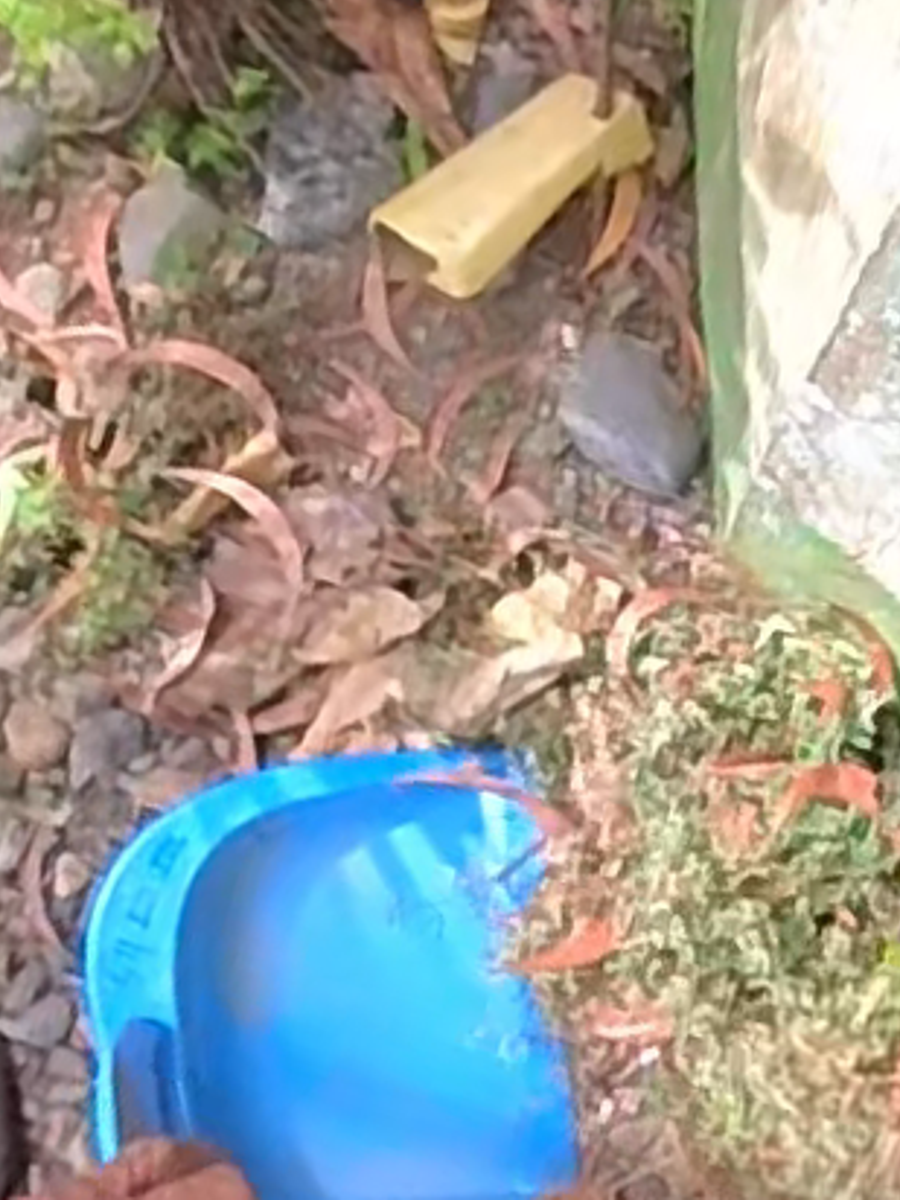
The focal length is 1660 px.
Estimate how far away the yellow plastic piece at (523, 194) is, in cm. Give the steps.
Opposite edges: (425, 279), (643, 105)
Real size ≈ 18.4 cm
Size in the image = √((643 − 425)² + (279 − 105)²) = 279 px
Distance from the camera = focal length × real size ÷ size in the image = 1660 × 18.4 ÷ 279 = 109.5 cm
